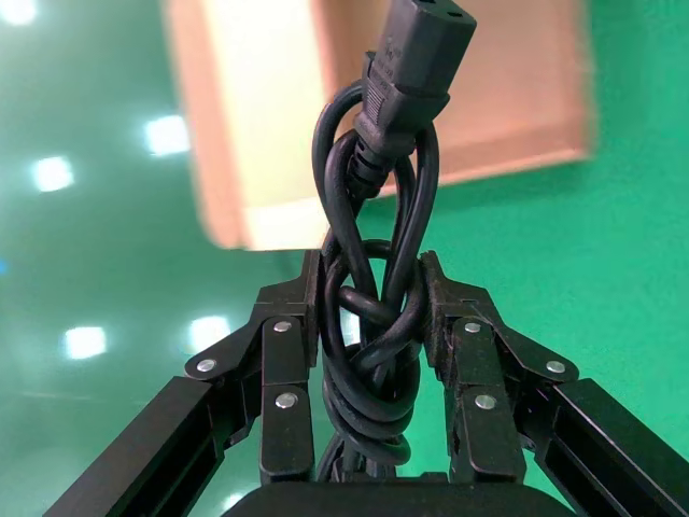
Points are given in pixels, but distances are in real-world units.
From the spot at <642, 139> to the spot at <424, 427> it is 29.5 cm.
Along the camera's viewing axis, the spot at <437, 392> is 42.1 cm out.
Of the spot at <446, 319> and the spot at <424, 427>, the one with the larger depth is the spot at <424, 427>.
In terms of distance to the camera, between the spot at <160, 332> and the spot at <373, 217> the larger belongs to the spot at <160, 332>.
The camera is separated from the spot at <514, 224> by 37.3 cm.
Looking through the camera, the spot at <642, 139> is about 32.5 cm away.
